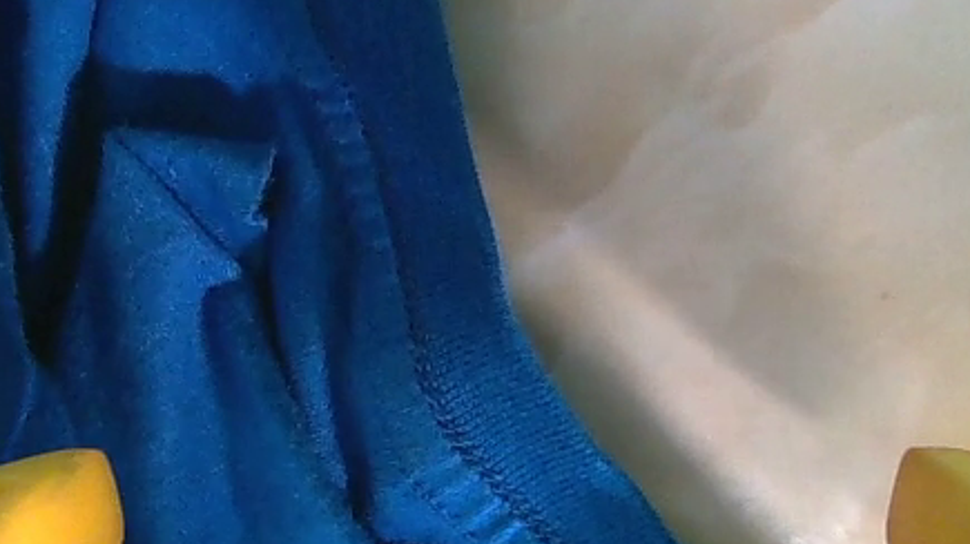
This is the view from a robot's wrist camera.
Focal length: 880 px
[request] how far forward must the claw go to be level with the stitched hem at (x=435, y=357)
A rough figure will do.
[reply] 0.02 m
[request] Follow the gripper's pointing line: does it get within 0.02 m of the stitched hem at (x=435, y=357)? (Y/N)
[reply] Y
